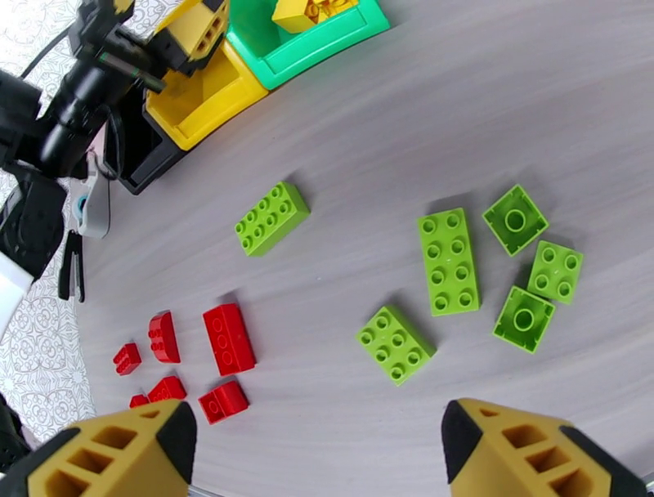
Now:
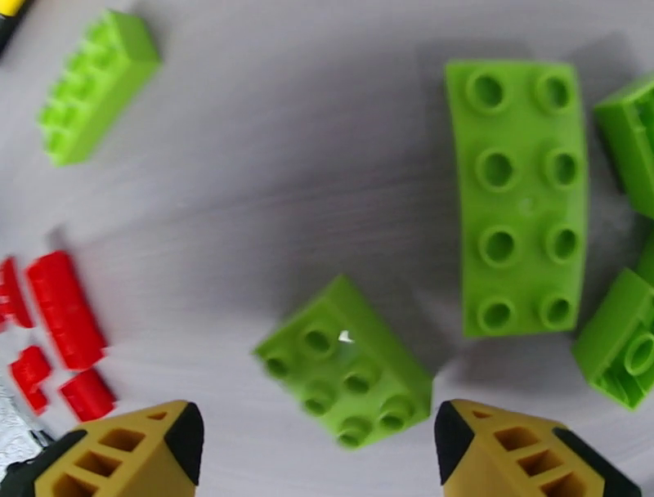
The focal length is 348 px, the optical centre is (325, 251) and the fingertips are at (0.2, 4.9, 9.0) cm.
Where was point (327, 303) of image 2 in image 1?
[385, 309]
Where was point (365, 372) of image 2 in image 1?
[400, 336]
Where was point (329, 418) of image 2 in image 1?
[386, 364]
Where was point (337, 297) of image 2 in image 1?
[387, 306]
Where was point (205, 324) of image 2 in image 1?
[325, 336]
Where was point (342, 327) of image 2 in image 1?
[391, 318]
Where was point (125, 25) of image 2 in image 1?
[290, 191]
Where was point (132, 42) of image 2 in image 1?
[297, 201]
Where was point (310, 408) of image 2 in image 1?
[378, 359]
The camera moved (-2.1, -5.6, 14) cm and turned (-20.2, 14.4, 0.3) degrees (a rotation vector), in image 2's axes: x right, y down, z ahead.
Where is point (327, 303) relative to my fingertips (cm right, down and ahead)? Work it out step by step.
In image 1: (385, 309)
Lens distortion: small
Corrected for the turn = (385, 309) rotated by (20.2, -14.4, -0.3) degrees = (296, 184)
Parallax in y = 184 - 303 = -119 px
Pixels from centre = 184 - 251 = -67 px
Depth = (focal length · move down - pixels from centre · move ahead) / parallax = (348 · (-5.6) - (-67) · 14) / (-119) = (-1948.8 - (-938)) / (-119) = -1010.8 / (-119) = 8.5 cm
Right of the camera = (x - centre x) · depth / focal length = (327 - 325) · 8.5 / 348 = 0.0 cm
Down from the camera = (y - centre y) · depth / focal length = (303 - 251) · 8.5 / 348 = 1.3 cm
From the fingertips = (right, down, depth) - fingertips = (0.0, 1.3, 8.5) - (0.2, 4.9, 9.0) = (-0.2, -3.6, -0.5) cm
Between the fingers? no
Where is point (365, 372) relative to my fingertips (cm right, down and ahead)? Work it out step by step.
In image 1: (400, 336)
Lens distortion: small
Corrected for the turn = (400, 336) rotated by (20.2, -14.4, -0.3) degrees = (310, 210)
Parallax in y = 210 - 372 = -162 px
Pixels from centre = 210 - 251 = -41 px
Depth = (focal length · move down - pixels from centre · move ahead) / parallax = (348 · (-5.6) - (-41) · 14) / (-162) = (-1948.8 - (-574)) / (-162) = -1374.8 / (-162) = 8.5 cm
Right of the camera ≈ 1.1 cm
Down from the camera ≈ 3.1 cm
From the fingertips = (right, down, depth) - fingertips = (1.1, 3.1, 8.5) - (0.2, 4.9, 9.0) = (0.9, -1.8, -0.5) cm
Between the fingers? maybe
